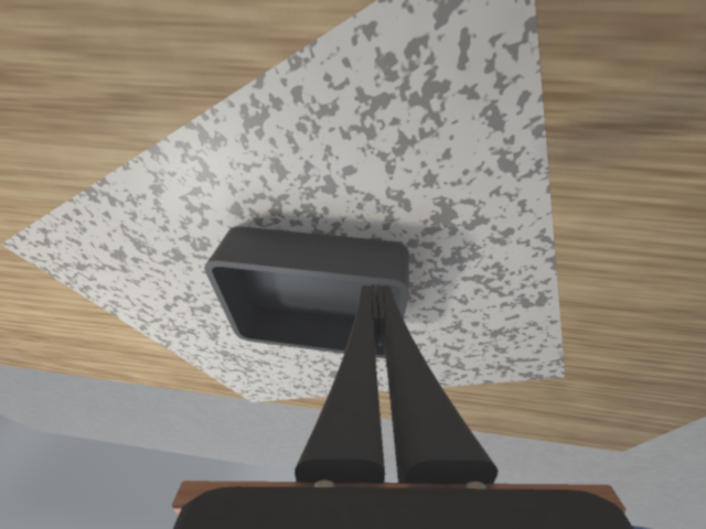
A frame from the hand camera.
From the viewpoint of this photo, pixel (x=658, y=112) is 15.2 cm away.
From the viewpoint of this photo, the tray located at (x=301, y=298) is 29.2 cm away.
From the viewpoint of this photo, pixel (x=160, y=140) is 19.8 cm away.
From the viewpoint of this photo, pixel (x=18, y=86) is 18.5 cm away.
